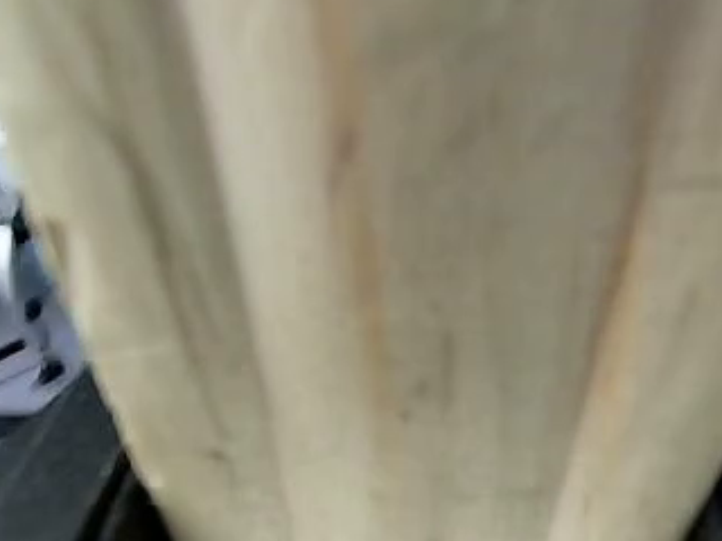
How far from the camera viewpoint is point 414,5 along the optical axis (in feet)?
0.112

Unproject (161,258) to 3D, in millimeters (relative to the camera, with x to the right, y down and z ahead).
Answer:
(-13, -1, 47)

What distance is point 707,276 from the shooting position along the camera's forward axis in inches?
1.69

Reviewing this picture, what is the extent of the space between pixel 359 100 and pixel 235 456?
33mm

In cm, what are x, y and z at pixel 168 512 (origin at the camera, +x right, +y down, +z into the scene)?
(-1.6, 2.0, 6.3)

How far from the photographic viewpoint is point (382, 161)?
4.0 centimetres

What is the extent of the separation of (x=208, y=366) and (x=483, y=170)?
0.084 ft

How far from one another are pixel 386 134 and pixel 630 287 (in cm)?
1.9

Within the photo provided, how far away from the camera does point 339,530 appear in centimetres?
6.0

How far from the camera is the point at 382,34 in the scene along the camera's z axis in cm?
3.5

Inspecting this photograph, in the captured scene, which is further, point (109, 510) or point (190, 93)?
point (109, 510)

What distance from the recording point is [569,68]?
3.5 centimetres

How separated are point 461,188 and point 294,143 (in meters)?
0.010

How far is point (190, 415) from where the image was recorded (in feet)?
0.183

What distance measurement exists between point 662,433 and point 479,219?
0.97 inches

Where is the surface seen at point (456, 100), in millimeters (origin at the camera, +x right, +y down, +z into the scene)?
(5, -9, 37)

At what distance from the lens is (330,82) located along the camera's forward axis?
0.122 feet

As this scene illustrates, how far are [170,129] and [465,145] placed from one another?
1.7 centimetres

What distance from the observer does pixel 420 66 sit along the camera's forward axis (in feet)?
0.118

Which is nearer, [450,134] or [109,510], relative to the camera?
[450,134]

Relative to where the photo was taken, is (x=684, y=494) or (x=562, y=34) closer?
(x=562, y=34)
